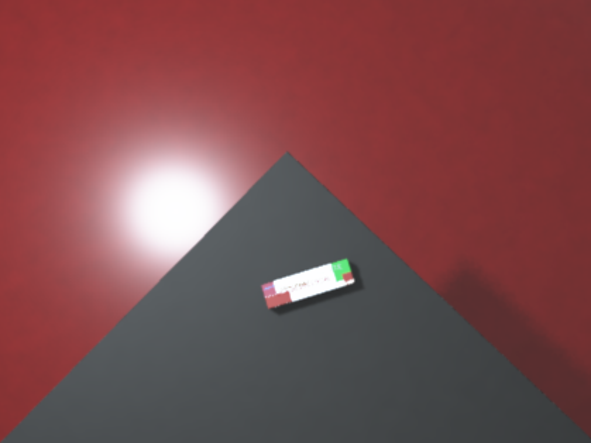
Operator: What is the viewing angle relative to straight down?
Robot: About 8 deg.
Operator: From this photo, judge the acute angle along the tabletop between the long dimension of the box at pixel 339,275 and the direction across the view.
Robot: About 17 deg.
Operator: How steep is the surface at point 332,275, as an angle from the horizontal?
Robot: About 0 deg.
